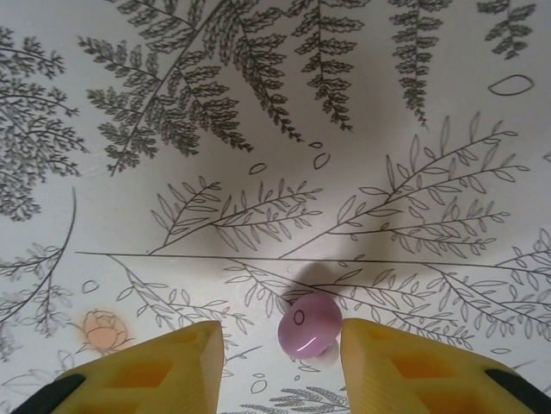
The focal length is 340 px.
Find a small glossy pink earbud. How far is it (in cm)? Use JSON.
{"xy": [311, 325], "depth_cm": 9.7}
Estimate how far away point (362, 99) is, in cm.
8.0
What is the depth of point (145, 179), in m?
0.093
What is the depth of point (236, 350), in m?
0.118
